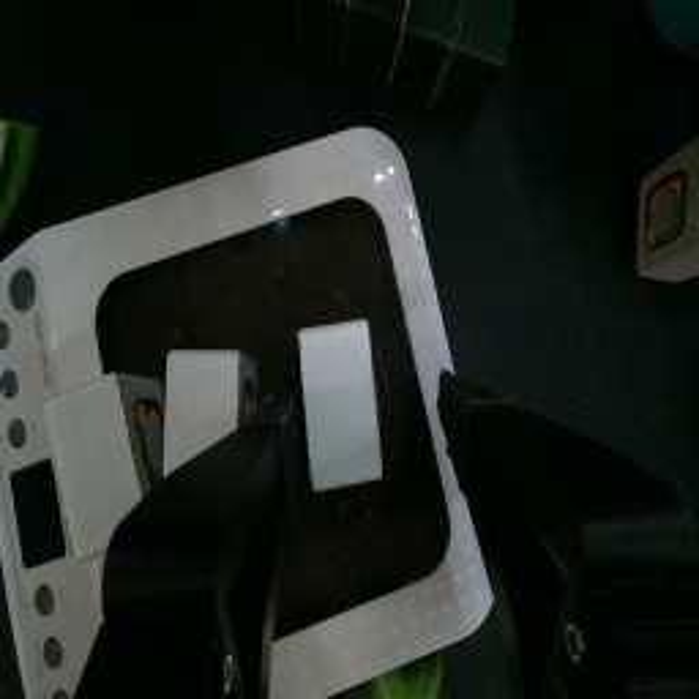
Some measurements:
### I need the actual distance from point x=643, y=268 to the white tray at x=277, y=192, not the on-screen one.
A: 17.1 cm
B: 52.0 cm
C: 9.8 cm
D: 29.8 cm
A

### From where this photo was taken, how far away is the white tray at x=277, y=192?
A: 16.9 cm
B: 36.4 cm
A

### How far is point x=329, y=397 from me, looking through this camera?
A: 8.4 cm
B: 34.8 cm
C: 13.5 cm
D: 21.7 cm
C

### I'm trying to figure out if point x=643, y=268 or point x=260, y=282 is closer to the camera. Which?
A: point x=260, y=282
B: point x=643, y=268
A

### Q: distance between point x=260, y=282 and point x=329, y=397?
A: 1.1 cm
B: 3.2 cm
C: 5.6 cm
D: 1.9 cm
C

### Which has more distance from the camera: point x=514, y=632 or point x=318, y=165?
A: point x=318, y=165
B: point x=514, y=632
A

